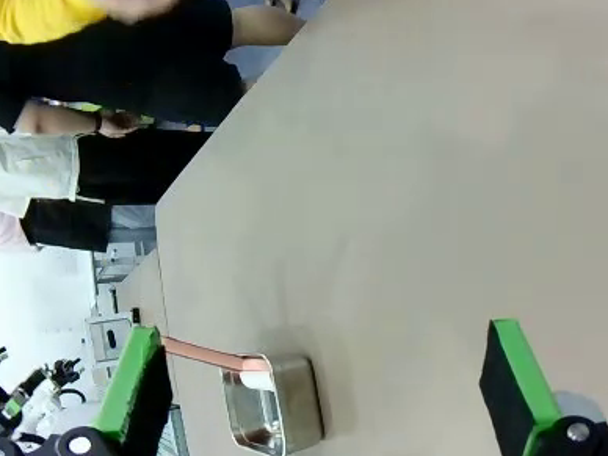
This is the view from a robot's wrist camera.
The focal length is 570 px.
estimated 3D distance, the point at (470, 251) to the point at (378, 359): 167 mm
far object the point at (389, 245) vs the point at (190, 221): the point at (190, 221)
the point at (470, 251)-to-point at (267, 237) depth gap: 317 mm
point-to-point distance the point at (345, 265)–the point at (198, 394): 608 mm
